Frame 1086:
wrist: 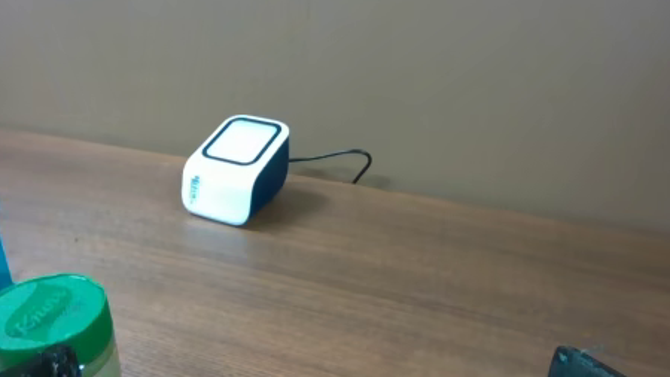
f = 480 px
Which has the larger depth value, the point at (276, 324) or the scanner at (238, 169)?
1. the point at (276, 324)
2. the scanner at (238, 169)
2
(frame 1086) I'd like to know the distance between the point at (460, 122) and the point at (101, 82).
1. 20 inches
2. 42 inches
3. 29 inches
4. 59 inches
1
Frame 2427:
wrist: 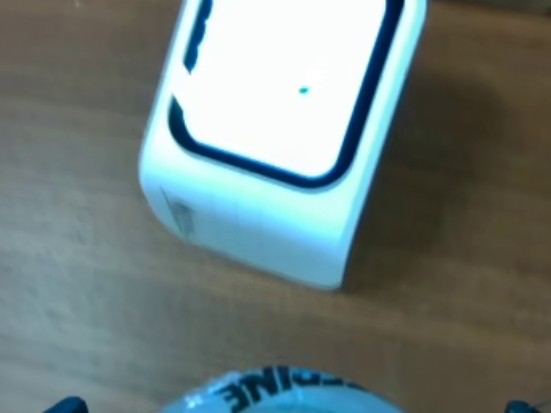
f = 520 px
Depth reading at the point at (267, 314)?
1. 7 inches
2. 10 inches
2
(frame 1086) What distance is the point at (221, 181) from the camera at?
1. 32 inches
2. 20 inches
2
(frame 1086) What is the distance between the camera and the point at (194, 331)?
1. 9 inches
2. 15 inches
2
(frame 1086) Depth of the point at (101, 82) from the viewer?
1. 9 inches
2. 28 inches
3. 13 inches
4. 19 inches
2
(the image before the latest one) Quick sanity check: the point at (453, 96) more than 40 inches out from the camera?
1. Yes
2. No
2
